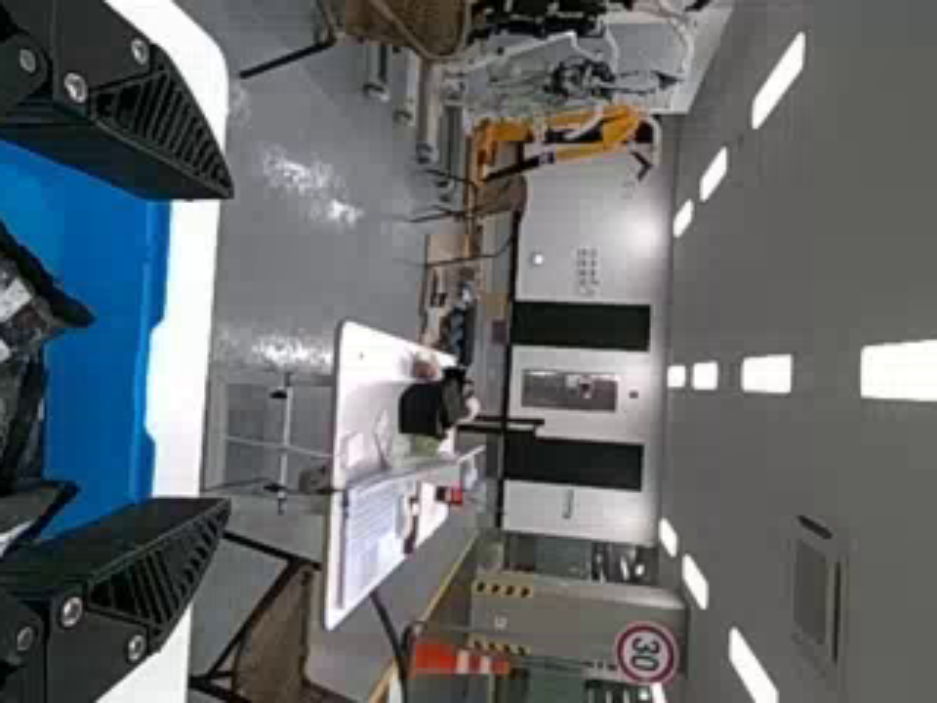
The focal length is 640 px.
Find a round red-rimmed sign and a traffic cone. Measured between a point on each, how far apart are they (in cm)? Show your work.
Round red-rimmed sign: pixel (645, 651), depth ≈ 477.6 cm
Traffic cone: pixel (440, 660), depth ≈ 467.2 cm
Offset in the image plane ≈ 155.0 cm
Depth offset = 477.6 - 467.2 = 10.4 cm
Straight-line distance = √(offset in the image plane² + depth offset²) = √(155.0² + 10.4²) = 155.3 cm
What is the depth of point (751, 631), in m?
4.99
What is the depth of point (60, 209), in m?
0.44
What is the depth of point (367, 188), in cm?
356.1
